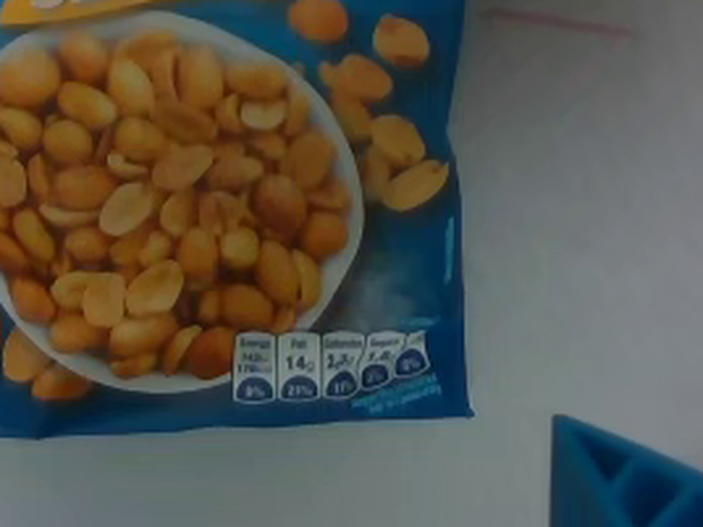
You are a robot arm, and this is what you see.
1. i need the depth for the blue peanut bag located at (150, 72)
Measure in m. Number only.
0.31
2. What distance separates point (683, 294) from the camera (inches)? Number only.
15
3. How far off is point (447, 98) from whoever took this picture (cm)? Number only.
32
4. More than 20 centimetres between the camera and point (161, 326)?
yes
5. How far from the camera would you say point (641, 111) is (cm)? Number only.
36
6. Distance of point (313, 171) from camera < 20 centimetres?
no
